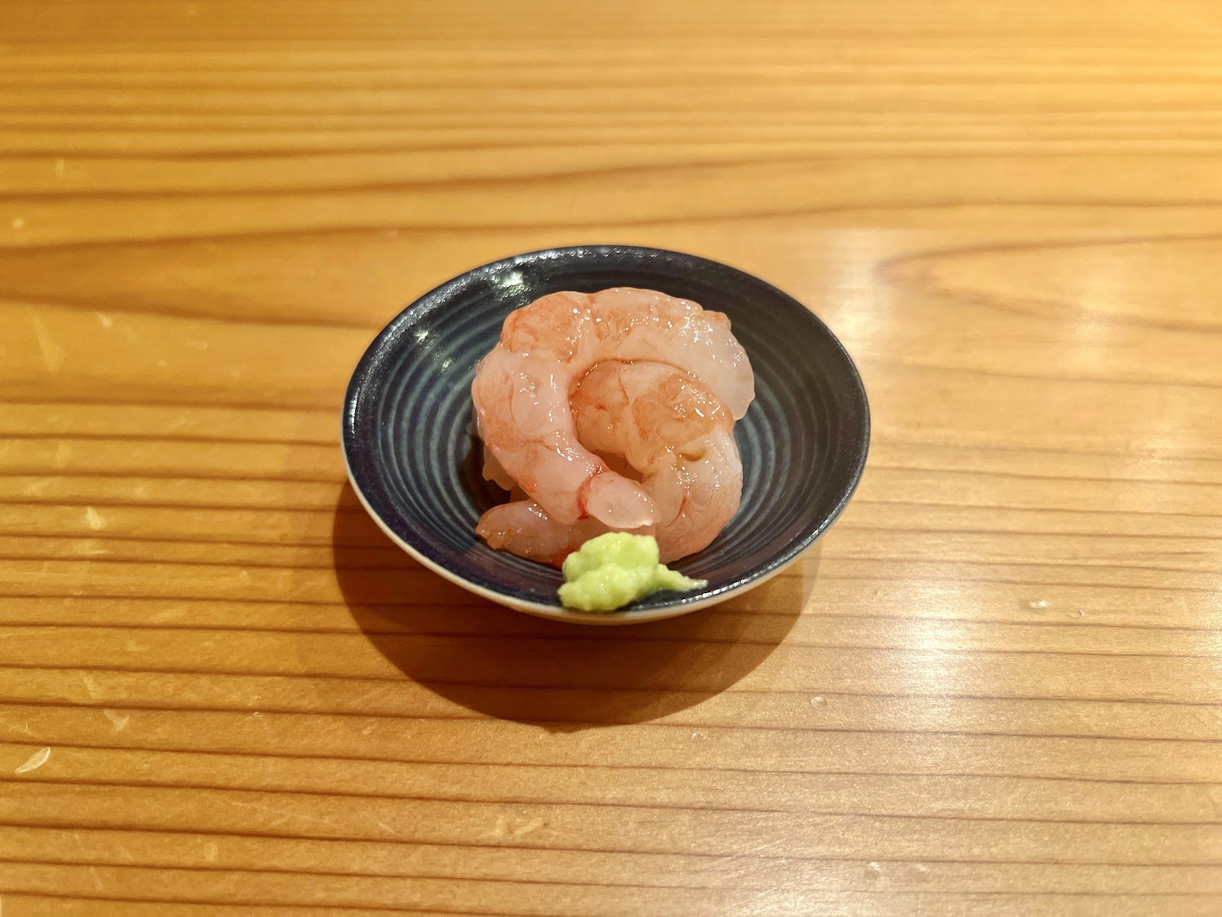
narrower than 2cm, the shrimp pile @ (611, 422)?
No.
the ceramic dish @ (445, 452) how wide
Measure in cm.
10.7cm.
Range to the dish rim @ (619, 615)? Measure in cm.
22.6cm.
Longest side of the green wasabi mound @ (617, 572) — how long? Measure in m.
0.024m.
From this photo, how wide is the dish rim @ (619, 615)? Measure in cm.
9.2cm.
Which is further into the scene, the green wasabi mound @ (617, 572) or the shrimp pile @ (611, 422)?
The shrimp pile.
